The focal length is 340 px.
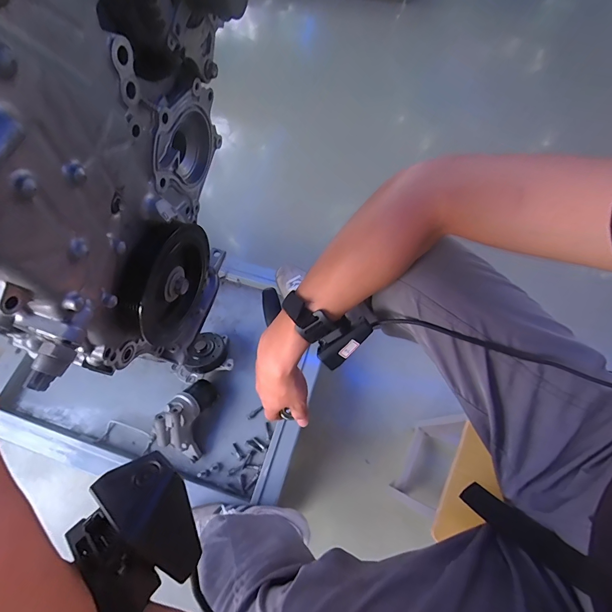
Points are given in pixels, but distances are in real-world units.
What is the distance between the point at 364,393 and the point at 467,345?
0.575m

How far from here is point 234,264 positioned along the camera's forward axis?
3.139 feet

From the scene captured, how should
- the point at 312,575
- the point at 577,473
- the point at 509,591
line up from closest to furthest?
1. the point at 312,575
2. the point at 509,591
3. the point at 577,473

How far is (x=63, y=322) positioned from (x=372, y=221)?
0.886 ft

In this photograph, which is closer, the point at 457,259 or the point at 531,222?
the point at 531,222

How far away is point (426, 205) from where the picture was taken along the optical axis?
297mm

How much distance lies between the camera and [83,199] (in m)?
0.245

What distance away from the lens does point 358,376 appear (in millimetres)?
897

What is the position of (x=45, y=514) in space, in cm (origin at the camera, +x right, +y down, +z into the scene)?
(-64.3, 51.3, 83.8)

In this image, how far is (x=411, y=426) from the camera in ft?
3.031

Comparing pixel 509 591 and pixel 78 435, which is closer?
pixel 509 591

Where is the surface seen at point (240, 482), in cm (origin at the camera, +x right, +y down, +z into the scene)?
(-14.6, 39.7, 76.4)

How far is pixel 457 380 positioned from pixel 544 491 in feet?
0.535

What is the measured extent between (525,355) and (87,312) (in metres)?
0.421

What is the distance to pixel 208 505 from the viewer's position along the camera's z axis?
0.702 metres

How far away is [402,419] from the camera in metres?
0.924

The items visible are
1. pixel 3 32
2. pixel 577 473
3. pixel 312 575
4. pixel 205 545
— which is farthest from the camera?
pixel 205 545

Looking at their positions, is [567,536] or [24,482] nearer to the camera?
[567,536]

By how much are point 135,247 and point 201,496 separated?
1.979ft

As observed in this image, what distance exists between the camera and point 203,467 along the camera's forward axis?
0.780 m

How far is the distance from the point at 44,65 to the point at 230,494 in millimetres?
790

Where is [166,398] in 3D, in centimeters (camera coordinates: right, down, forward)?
(-35.0, 23.3, 85.5)

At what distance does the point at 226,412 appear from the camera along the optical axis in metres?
0.828
